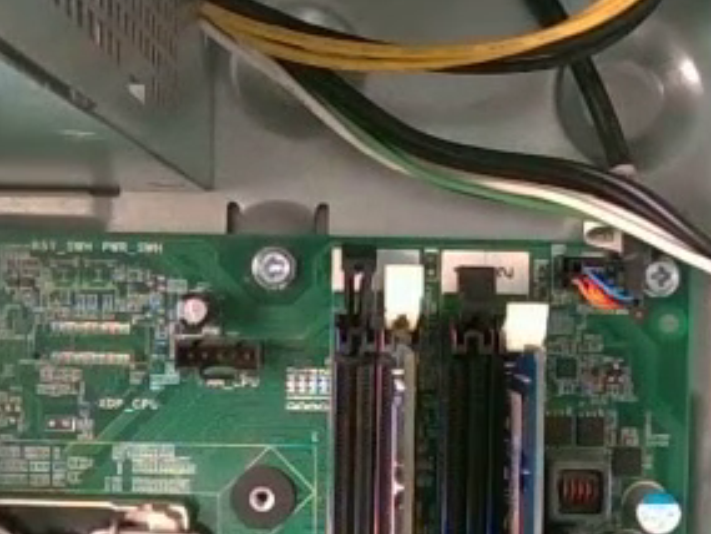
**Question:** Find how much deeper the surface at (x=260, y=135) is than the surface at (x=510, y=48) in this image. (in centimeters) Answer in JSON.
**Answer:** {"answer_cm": 3.6}

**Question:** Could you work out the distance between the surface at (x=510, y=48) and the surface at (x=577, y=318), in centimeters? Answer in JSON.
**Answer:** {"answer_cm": 5.5}

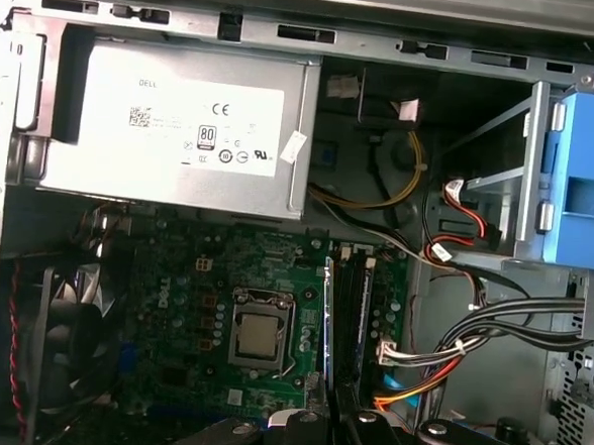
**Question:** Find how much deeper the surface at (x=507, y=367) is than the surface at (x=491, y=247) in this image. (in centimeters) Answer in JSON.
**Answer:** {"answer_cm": 9.5}

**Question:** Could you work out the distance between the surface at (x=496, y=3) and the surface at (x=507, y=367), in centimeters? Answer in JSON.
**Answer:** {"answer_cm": 30.4}

